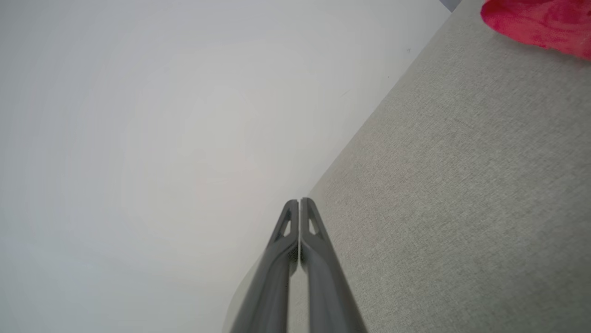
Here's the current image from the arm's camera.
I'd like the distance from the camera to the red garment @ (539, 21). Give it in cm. 15.7
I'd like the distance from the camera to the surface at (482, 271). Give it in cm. 14.6
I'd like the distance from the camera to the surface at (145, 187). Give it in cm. 53.4
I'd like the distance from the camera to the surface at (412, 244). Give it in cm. 19.9
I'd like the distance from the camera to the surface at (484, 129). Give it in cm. 18.4
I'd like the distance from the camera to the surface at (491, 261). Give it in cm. 14.4
